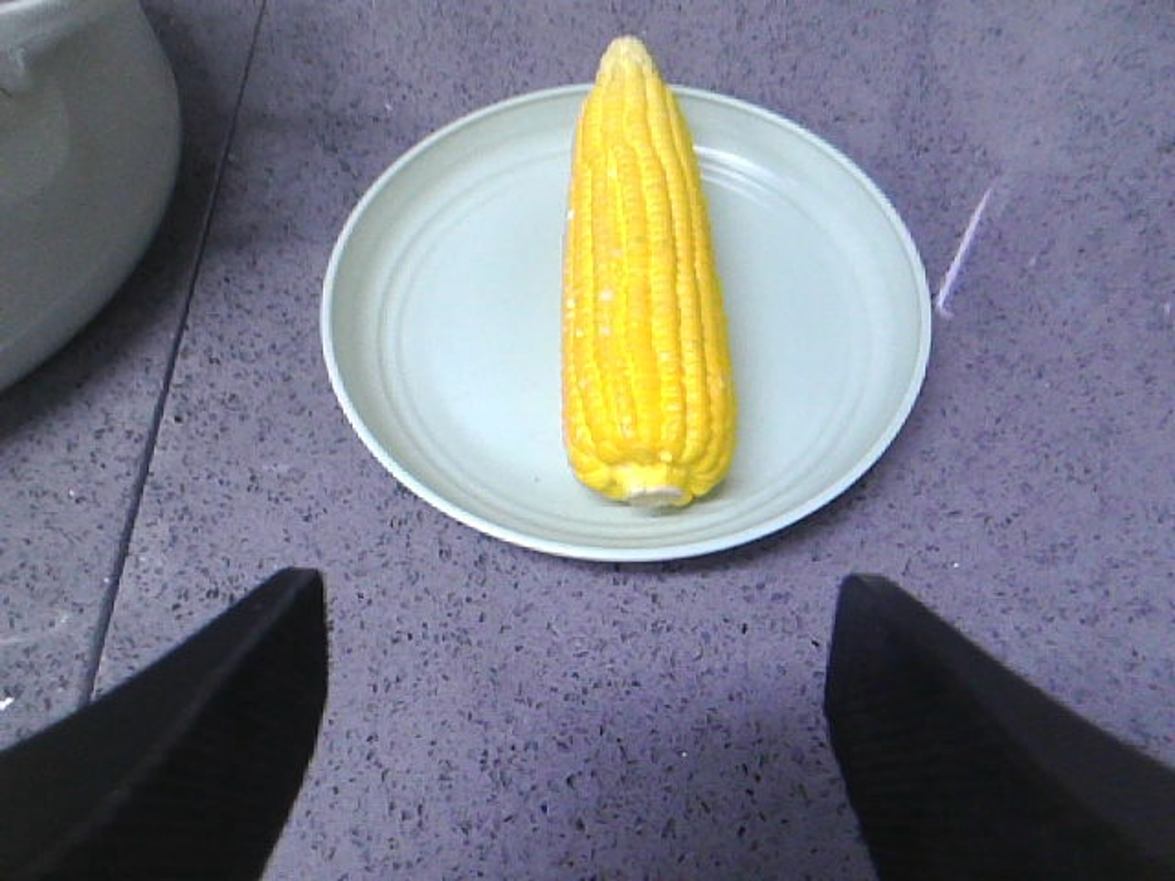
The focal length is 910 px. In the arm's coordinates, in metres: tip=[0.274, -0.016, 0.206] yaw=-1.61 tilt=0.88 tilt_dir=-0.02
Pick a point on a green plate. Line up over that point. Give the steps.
Green plate: at (443, 351)
Where the gripper would land: (589, 780)
Error right in the image ≈ -0.049 m
Error up in the image ≈ 0.134 m
Image right, in the arm's axes = (cos(yaw), sin(yaw)) = (cos(-1.61), sin(-1.61)) = (-0.039, -0.999)
Image up, in the arm's axes = (-sin(yaw), cos(yaw)) = (0.999, -0.039)
Move = error right × image right + error up × image up = -0.049 × (-0.039, -0.999) + 0.134 × (0.999, -0.039) = (0.136, 0.044) m
Goal = tip + move = (0.274, -0.016) + (0.136, 0.044) = (0.410, 0.028) m
Length of the move = √(0.136² + 0.044²) = 0.143 m
Lined up before the move (within 0.02 m)? 0.143 ≥ 0.02, so no
